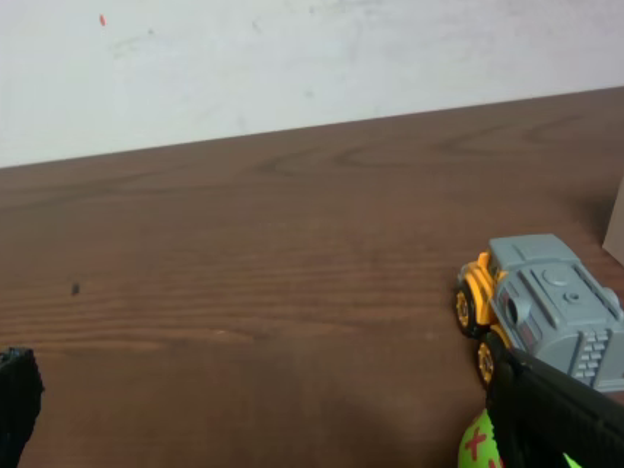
1. I'd like the distance from the camera to the grey-and-yellow toy truck.
8.9in
2. Say whether the arm needs to shift left or right to align with the grey-and-yellow toy truck.
right
